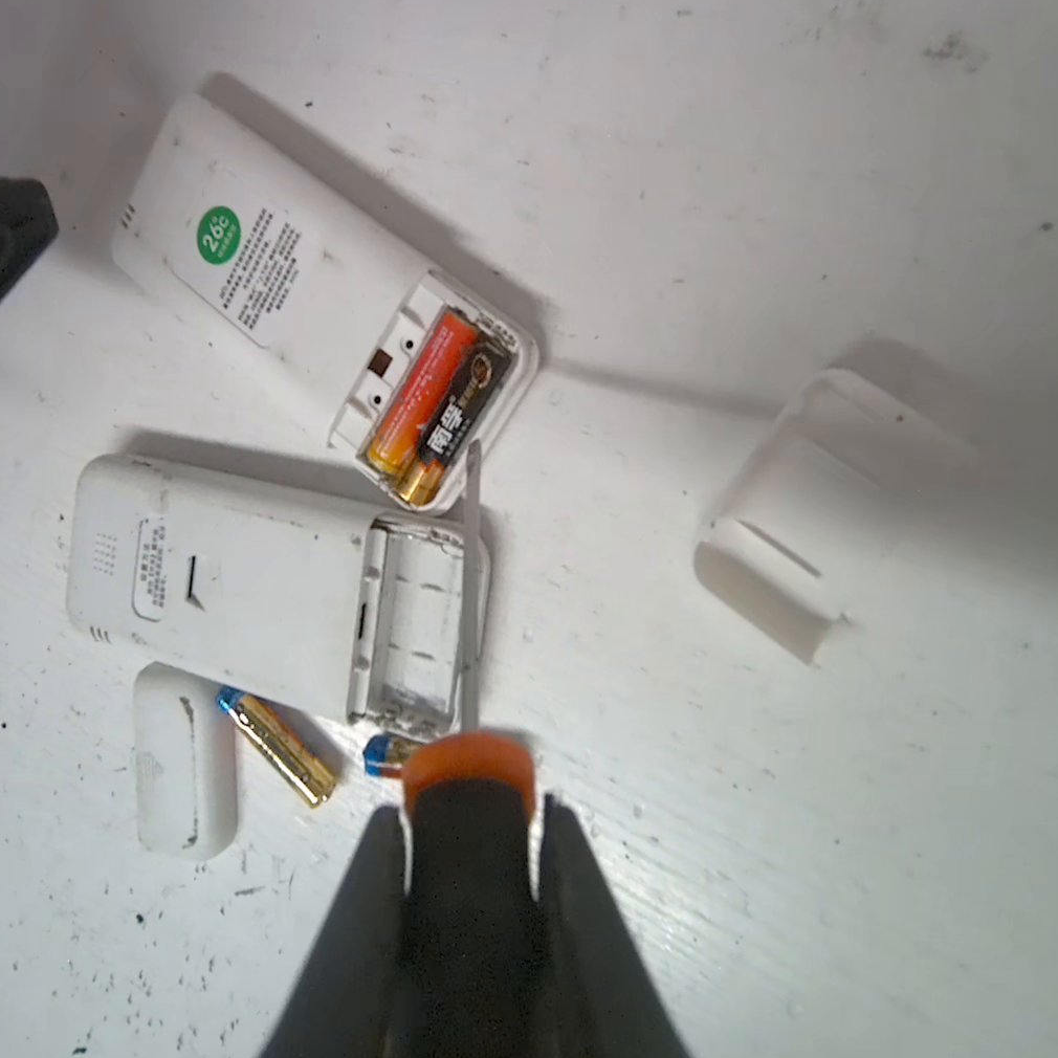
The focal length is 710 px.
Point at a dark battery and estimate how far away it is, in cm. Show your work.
Location: (481, 372)
Opposite edges: (404, 503), (498, 344)
Apparent span = √((498 − 404)² + (503 − 344)²) = 185 px
Actual span ≈ 4.5 cm
Distance from the camera = focal length × actual span ÷ apparent span = 710 × 4.5 ÷ 185 = 17.3 cm
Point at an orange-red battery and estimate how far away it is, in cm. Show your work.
Location: (390, 450)
Opposite edges: (380, 470), (463, 317)
Apparent span = √((463 − 380)² + (470 − 317)²) = 174 px
Actual span ≈ 4.2 cm
Distance from the camera = focal length × actual span ÷ apparent span = 710 × 4.2 ÷ 174 = 17.1 cm
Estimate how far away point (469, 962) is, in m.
0.07
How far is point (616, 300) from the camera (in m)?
0.17
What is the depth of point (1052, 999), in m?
0.15
